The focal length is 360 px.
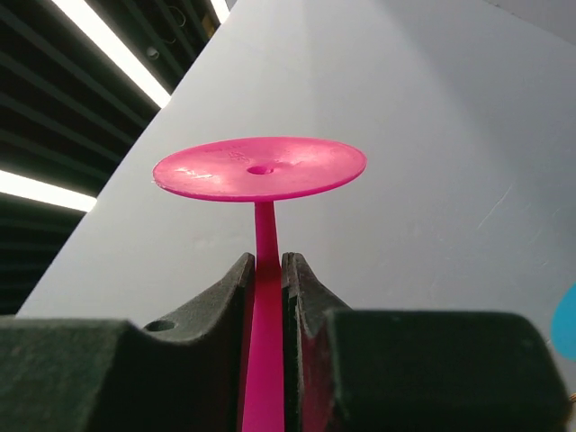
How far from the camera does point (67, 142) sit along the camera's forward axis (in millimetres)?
1765

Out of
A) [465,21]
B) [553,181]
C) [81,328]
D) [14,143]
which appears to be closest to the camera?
[81,328]

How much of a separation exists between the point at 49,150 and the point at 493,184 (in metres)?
1.88

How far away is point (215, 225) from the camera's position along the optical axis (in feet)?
2.12

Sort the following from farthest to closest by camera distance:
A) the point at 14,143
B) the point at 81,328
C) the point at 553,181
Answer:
the point at 14,143, the point at 553,181, the point at 81,328

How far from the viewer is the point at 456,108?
2.022ft

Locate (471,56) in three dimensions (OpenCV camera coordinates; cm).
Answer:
(32.4, -29.0, 62.2)

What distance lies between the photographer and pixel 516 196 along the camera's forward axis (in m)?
0.59

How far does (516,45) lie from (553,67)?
7.3 centimetres

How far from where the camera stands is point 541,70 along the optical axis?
0.61 meters

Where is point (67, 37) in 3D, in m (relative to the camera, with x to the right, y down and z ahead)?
(-0.946, -0.780, 1.500)

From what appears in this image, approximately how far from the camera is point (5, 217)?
5.642ft

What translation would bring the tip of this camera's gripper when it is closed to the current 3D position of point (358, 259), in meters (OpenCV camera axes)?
(0.129, 0.053, 0.461)

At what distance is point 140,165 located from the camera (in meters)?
0.67

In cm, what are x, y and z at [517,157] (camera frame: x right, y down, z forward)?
(38.9, -10.5, 59.6)

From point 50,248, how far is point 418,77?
2288 millimetres

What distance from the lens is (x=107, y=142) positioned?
2.04m

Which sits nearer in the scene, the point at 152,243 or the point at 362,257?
the point at 362,257

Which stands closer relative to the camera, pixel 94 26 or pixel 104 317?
pixel 104 317

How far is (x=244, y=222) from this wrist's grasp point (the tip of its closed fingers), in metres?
0.50

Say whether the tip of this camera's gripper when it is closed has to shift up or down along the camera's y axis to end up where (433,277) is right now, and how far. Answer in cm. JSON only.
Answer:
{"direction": "down", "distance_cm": 8.1}

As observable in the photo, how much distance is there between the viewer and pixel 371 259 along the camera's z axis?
1.995 ft

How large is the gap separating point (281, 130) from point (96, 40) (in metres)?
1.49

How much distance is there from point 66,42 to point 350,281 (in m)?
1.64

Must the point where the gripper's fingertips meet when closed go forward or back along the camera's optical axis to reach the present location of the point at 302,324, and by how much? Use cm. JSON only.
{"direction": "back", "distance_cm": 7.6}

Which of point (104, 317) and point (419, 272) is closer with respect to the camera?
point (419, 272)

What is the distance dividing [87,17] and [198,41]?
1.00m
